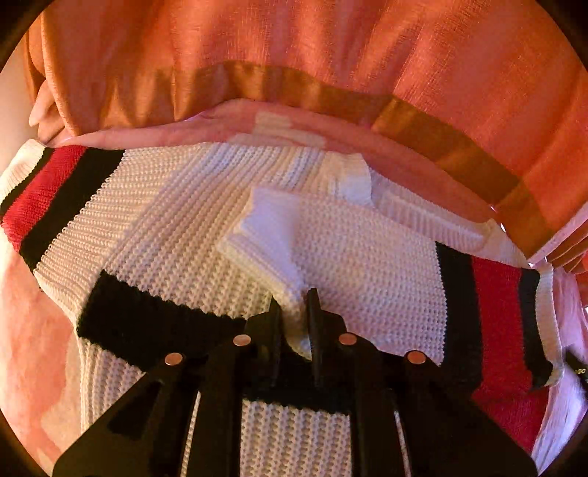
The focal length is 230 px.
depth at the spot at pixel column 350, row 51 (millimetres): 149
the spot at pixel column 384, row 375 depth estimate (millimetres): 56
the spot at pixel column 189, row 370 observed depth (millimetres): 63
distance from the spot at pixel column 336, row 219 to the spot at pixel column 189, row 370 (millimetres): 142
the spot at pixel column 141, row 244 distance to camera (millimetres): 139
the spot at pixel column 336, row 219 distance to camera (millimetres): 171
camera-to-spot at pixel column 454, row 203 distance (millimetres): 264
